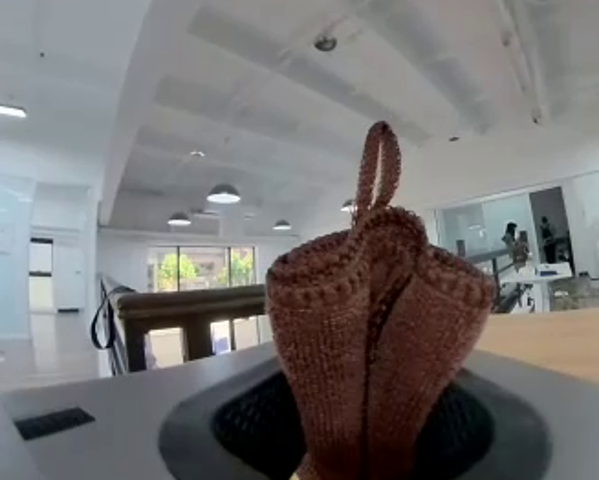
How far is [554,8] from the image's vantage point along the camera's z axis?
5.227 feet

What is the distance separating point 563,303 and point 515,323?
4.360 meters

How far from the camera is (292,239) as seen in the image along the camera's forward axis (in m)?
8.713

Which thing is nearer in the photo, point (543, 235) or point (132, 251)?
point (543, 235)

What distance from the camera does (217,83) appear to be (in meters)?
3.776

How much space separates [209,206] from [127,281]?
3.093 m

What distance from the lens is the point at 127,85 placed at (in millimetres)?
1593

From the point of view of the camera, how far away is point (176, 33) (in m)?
1.195

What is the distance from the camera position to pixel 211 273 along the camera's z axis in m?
8.610

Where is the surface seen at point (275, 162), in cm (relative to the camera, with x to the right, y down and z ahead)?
(-61.3, -187.8, 664.3)

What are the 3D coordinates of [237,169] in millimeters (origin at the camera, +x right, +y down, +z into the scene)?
(-1598, -1737, 6883)

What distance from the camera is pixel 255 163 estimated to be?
6.696 m

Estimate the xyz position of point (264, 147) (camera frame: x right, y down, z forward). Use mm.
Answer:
(-797, -1986, 5868)

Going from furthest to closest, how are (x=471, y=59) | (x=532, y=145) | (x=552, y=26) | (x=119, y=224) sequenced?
(x=119, y=224)
(x=532, y=145)
(x=471, y=59)
(x=552, y=26)

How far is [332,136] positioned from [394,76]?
2143mm

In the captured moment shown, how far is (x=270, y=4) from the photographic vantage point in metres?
2.433

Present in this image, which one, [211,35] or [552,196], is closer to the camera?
[211,35]

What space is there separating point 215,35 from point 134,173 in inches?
192.85

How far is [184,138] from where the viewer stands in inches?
212.98

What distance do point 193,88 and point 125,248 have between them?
5.211 m

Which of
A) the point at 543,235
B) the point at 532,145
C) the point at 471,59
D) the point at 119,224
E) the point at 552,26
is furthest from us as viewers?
the point at 119,224

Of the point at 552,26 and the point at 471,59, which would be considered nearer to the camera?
the point at 552,26

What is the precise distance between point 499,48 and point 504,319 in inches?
143.77
